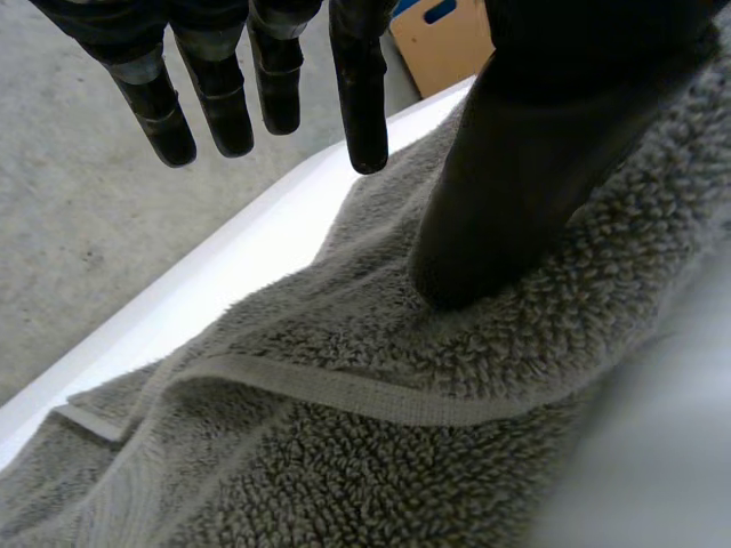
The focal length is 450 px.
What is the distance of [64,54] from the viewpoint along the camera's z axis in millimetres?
578

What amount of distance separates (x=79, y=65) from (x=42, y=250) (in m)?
0.259

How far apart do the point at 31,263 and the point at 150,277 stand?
13.6 centimetres

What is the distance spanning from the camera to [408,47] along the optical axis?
1189 mm

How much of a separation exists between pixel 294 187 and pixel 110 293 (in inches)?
11.34

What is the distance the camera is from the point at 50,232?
1.743 ft

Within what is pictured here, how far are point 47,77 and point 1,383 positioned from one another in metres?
0.374

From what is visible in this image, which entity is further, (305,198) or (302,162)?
(302,162)

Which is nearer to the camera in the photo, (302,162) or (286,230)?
(286,230)

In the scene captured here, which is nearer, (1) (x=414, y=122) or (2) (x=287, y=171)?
(1) (x=414, y=122)

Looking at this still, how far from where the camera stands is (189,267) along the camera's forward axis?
0.583m

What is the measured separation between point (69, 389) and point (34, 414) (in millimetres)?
31

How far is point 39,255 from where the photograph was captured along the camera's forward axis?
1.701 ft

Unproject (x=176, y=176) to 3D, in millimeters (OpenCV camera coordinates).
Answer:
(-285, -153, 670)

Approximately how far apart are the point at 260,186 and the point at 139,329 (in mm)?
394

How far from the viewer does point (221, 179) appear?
2.396ft

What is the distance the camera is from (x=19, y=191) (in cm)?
51.5

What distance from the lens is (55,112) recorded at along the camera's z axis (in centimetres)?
55.7

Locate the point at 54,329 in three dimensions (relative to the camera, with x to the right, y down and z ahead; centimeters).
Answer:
(-36.4, 6.0, 51.7)

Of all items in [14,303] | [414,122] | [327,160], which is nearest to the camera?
[14,303]

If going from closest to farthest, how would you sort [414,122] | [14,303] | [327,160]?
[14,303] < [414,122] < [327,160]

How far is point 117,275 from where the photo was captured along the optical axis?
58.0 centimetres

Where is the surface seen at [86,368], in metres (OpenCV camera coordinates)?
(-0.277, 0.090, 0.440)
